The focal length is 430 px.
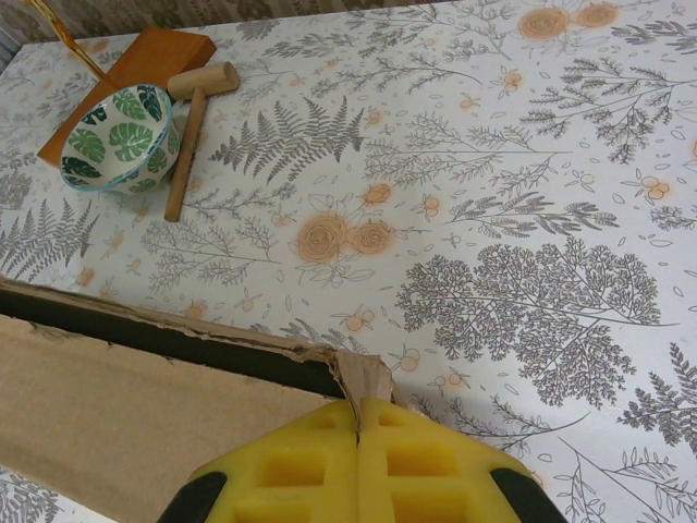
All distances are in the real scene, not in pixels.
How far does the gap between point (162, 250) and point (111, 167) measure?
0.123 metres

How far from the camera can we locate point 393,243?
31.7 cm

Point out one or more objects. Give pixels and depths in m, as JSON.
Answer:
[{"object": "orange-brown board", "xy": [136, 71], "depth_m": 0.495}, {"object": "wooden mallet", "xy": [191, 124], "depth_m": 0.428}, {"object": "leaf-print bowl", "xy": [114, 135], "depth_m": 0.435}]

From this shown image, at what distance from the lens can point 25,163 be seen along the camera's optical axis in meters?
0.519

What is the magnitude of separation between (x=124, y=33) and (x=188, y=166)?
0.352 meters

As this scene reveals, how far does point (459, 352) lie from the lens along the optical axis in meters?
0.270

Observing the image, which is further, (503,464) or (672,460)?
(672,460)

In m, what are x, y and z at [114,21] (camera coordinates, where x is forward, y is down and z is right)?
(0.594, -0.339, -0.334)

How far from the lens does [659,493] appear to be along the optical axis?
0.211 metres

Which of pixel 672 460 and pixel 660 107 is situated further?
pixel 660 107

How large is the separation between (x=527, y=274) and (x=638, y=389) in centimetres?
8.8

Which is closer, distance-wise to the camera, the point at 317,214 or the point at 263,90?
the point at 317,214

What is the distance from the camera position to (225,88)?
44.5 cm

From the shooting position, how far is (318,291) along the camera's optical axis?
0.319 m

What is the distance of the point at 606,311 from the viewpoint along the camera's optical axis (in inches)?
9.98

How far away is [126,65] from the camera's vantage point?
507mm

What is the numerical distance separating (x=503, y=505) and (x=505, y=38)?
40.5cm

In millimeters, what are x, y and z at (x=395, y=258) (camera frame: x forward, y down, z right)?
(311, -2, 32)
